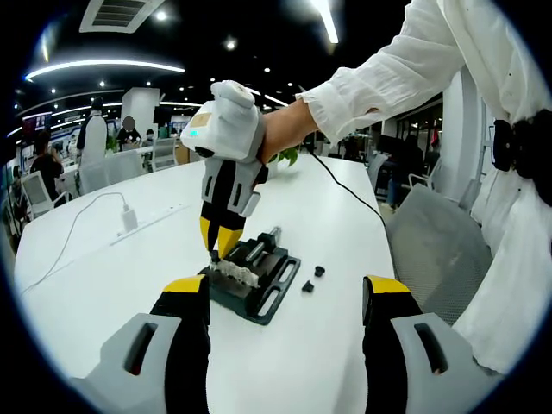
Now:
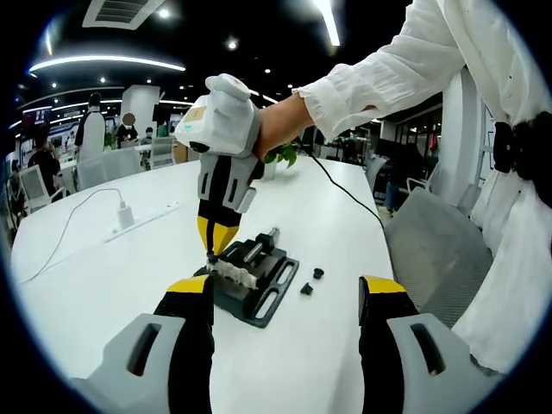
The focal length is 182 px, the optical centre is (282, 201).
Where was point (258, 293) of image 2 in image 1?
[260, 291]
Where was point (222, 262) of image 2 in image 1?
[224, 262]
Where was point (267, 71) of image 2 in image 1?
[267, 70]
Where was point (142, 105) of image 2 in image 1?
[143, 108]
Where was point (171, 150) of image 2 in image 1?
[172, 151]
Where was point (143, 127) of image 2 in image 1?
[144, 129]
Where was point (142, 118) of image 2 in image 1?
[143, 120]
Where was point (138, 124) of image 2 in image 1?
[138, 127]
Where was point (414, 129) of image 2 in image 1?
[415, 125]
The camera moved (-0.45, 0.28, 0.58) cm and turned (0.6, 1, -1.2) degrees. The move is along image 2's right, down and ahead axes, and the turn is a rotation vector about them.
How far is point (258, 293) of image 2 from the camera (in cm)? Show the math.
Same point in image 1: (260, 291)
Lens distortion: too large to triangulate
Estimated depth ~ 22.5 cm
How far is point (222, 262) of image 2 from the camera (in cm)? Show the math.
Same point in image 1: (224, 262)
Lens distortion: too large to triangulate
Estimated depth ~ 22.8 cm
